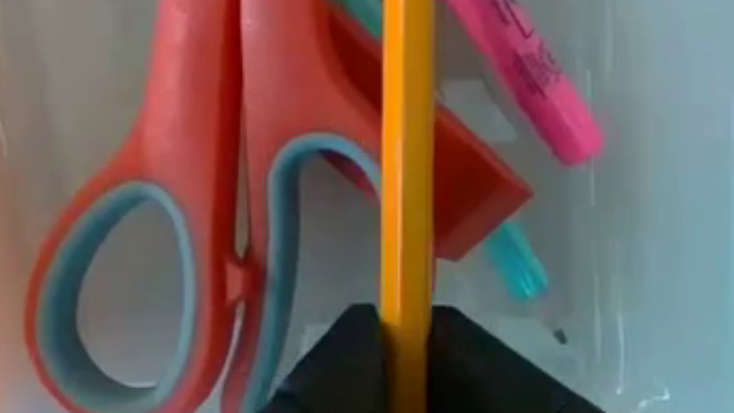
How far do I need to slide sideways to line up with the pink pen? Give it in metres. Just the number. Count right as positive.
0.014

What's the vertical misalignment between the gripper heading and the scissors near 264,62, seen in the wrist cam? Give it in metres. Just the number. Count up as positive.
0.043

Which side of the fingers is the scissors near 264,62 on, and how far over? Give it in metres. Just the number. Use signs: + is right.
-0.023

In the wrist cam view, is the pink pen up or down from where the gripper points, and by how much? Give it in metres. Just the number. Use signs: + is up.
0.047

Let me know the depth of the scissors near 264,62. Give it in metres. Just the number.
0.100

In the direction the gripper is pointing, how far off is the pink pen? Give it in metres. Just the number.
0.024

